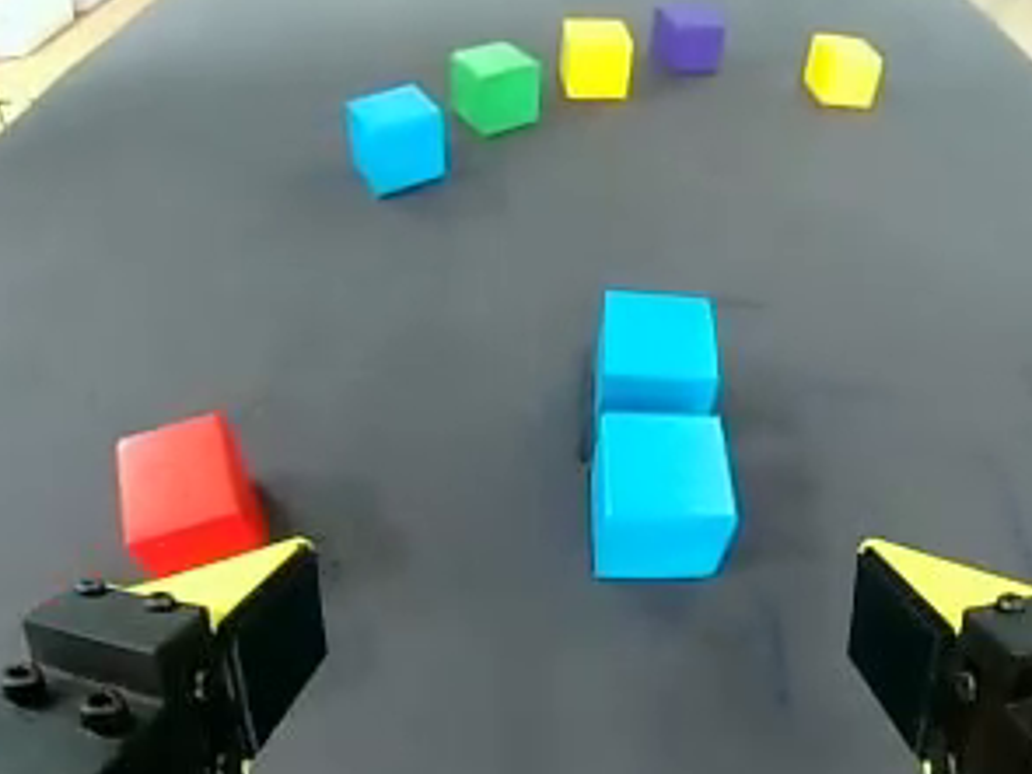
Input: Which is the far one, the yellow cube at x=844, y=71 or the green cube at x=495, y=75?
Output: That would be the yellow cube.
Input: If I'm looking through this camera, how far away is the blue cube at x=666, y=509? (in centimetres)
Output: Close to 15.7 centimetres.
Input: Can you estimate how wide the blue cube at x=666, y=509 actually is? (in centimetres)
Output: Maybe 3.1 centimetres.
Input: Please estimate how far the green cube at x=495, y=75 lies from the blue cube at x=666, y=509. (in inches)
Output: ~8.5 inches
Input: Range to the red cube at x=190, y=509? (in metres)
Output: It's about 0.138 metres away.
